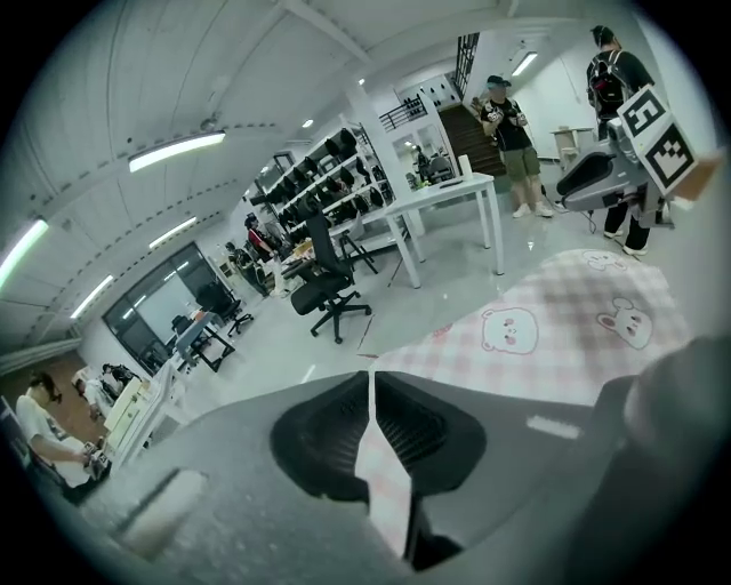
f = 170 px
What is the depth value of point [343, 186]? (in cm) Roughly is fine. Close to 221 cm.
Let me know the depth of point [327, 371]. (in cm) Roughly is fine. Roughly 123 cm.
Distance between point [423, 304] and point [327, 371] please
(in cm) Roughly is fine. 93 cm
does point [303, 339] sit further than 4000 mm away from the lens No
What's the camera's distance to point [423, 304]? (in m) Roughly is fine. That's 1.38 m.
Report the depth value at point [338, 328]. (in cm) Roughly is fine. Maybe 146 cm.
